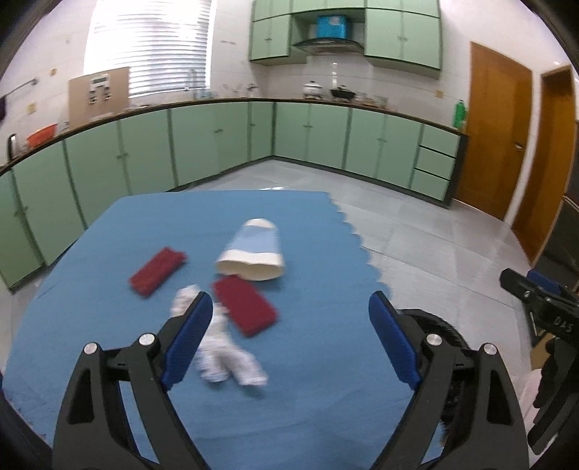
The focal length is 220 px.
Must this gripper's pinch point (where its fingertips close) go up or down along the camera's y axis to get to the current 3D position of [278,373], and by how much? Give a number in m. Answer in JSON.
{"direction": "down", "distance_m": 0.085}

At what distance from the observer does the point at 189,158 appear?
1661 mm

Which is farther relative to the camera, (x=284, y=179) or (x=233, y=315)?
(x=284, y=179)

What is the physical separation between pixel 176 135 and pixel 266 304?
177.5 cm

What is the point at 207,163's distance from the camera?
1.846m

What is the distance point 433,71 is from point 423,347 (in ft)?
8.356

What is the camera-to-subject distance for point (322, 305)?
237 millimetres

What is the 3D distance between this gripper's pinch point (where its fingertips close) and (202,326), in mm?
57

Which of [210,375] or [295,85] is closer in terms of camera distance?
[210,375]

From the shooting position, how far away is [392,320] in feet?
0.268

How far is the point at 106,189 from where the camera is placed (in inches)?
44.34

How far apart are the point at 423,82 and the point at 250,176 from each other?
2238mm

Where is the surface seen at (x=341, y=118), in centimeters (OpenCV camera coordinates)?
(49.5, -120.6, 199.0)

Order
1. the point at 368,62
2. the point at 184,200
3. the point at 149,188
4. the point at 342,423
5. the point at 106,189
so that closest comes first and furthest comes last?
the point at 342,423, the point at 184,200, the point at 106,189, the point at 149,188, the point at 368,62

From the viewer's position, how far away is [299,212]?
0.409 meters

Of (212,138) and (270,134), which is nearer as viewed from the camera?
(212,138)

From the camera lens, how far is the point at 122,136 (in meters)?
1.083

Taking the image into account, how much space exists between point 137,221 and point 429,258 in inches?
54.44

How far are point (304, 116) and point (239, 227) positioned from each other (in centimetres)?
225.8

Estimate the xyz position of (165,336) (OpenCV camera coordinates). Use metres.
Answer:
(-0.049, 0.038, 0.070)

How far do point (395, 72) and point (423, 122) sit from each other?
89.5cm

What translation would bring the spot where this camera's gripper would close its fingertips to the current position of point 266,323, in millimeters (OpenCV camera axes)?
(-26, 50, 76)

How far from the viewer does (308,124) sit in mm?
2201

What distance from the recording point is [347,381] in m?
0.163

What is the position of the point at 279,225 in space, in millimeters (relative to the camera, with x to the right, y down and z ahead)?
(-21, -21, 373)

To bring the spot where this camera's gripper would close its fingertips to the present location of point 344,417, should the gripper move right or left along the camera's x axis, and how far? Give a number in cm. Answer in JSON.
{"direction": "right", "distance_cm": 4.3}

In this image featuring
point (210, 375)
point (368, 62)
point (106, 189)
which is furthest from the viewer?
point (368, 62)
